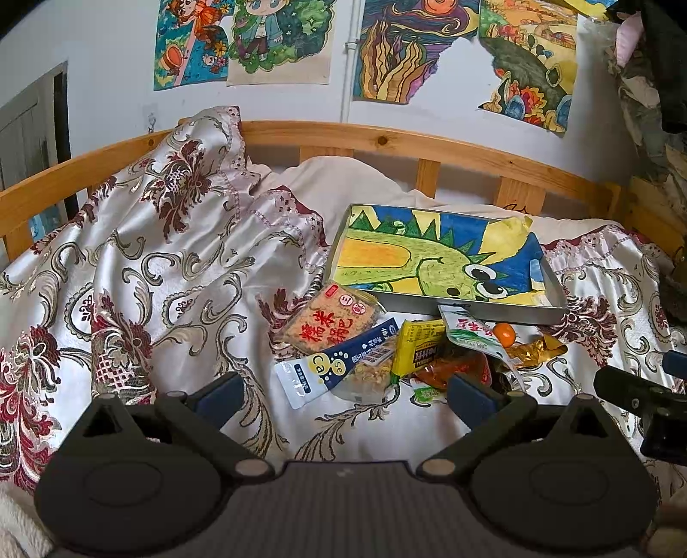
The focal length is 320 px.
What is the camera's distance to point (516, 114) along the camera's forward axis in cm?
57.2

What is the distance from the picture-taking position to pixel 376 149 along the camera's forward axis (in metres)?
0.620

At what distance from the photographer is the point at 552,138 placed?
580 millimetres

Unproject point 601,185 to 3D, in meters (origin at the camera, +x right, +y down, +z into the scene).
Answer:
(0.629, -0.277, 0.555)

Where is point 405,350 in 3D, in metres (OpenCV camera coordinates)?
(0.054, 0.048, 0.283)

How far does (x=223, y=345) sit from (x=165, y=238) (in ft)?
0.723

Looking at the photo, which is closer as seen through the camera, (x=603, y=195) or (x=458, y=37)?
(x=458, y=37)

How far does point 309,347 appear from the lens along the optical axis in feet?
1.107

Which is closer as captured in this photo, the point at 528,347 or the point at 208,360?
the point at 208,360

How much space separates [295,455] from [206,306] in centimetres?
19.5

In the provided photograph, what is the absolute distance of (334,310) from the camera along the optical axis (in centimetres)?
37.2

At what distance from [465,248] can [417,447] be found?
39.7cm

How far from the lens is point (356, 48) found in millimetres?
547

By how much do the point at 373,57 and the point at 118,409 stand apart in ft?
2.483

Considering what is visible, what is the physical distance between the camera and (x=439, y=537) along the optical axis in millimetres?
39

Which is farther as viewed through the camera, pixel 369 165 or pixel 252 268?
pixel 369 165

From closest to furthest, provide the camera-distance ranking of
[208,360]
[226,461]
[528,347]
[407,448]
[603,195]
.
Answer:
[226,461]
[407,448]
[208,360]
[528,347]
[603,195]

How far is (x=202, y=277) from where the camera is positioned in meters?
0.408

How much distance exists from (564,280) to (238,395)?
55.7 cm

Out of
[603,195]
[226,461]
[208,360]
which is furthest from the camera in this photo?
[603,195]

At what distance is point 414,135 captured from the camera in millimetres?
592

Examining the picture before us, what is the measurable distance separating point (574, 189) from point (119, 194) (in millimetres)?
911

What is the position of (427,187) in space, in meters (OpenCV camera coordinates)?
(0.178, -0.241, 0.652)
